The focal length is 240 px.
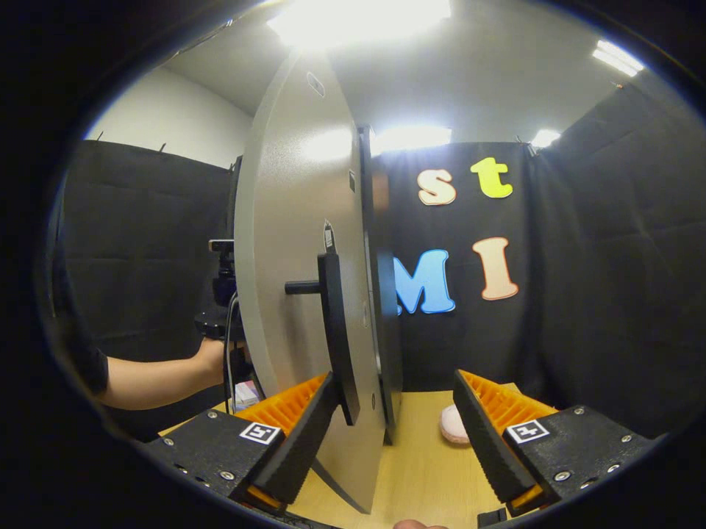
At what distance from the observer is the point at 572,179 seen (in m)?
0.58

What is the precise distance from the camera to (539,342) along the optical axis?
70.2 centimetres

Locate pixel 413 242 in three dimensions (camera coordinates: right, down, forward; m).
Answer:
(0.251, -0.104, 0.952)

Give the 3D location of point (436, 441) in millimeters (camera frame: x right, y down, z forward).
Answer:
(197, 558, 437)

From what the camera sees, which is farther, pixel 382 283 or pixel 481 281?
pixel 481 281

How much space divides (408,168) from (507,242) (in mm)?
618

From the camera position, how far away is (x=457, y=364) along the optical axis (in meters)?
0.80

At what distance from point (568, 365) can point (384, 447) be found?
2.500 feet

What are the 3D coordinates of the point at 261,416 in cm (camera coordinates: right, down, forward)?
(-4.8, 7.9, 8.3)

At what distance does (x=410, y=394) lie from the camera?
2.420 ft

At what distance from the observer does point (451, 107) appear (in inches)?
45.58

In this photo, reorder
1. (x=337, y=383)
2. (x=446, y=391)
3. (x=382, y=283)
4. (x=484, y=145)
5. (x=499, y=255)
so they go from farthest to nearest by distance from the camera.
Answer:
1. (x=484, y=145)
2. (x=499, y=255)
3. (x=446, y=391)
4. (x=382, y=283)
5. (x=337, y=383)

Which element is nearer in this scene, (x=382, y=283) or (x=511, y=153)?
(x=382, y=283)

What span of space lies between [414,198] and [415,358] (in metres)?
0.78

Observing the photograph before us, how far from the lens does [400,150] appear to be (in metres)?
1.08

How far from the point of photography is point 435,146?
3.391ft

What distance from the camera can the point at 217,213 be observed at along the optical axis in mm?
1120

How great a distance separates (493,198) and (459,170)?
230mm

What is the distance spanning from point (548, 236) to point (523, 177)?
0.39 m

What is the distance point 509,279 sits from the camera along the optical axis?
2.620ft

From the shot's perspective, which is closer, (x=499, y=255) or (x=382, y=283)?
(x=382, y=283)

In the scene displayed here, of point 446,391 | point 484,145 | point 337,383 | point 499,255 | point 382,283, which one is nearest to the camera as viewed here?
point 337,383

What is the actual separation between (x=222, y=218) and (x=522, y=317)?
156.6 centimetres
